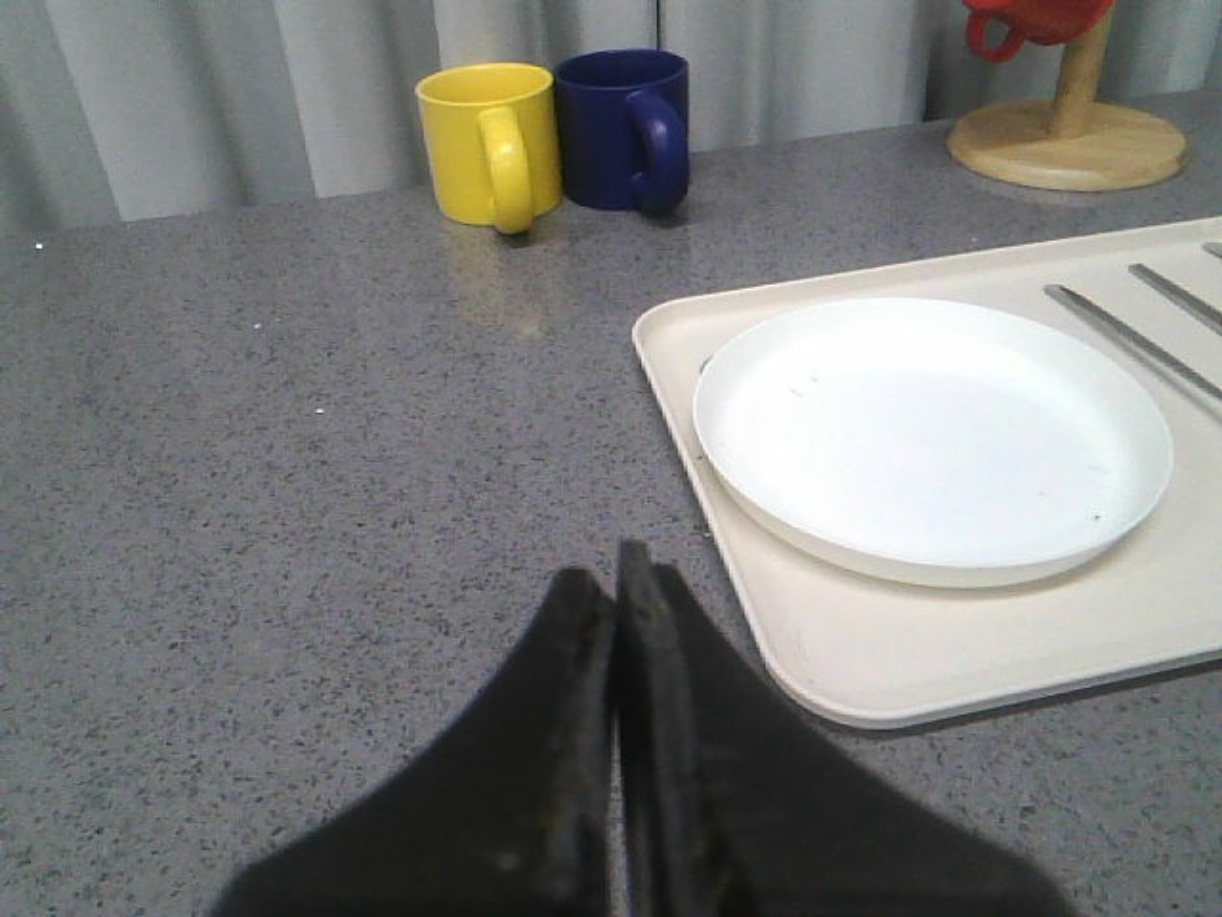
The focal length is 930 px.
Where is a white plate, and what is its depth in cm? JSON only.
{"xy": [919, 440], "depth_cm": 39.5}
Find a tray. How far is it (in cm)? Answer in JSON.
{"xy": [875, 654], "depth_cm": 31.0}
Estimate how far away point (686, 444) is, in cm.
40.9
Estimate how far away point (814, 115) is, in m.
0.70
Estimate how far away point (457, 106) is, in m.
0.57
